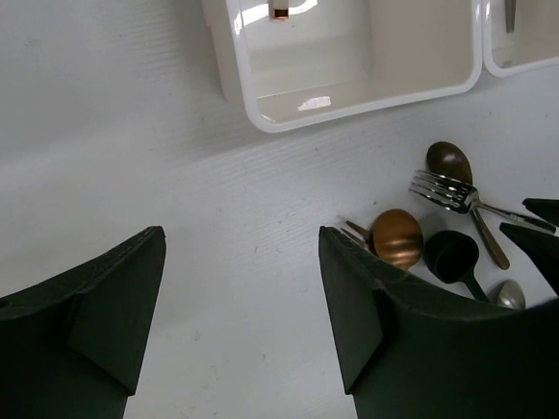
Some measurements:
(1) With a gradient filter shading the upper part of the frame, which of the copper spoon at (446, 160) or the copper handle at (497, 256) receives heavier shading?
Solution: The copper spoon.
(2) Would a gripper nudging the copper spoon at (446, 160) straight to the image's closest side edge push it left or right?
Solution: Right.
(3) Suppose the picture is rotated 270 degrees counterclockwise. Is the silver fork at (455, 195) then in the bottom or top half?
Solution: Bottom.
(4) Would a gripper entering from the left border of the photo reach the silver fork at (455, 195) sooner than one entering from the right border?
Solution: No.
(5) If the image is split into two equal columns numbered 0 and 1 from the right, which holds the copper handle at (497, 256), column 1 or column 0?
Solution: Column 0.
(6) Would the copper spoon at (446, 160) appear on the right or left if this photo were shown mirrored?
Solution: Left.
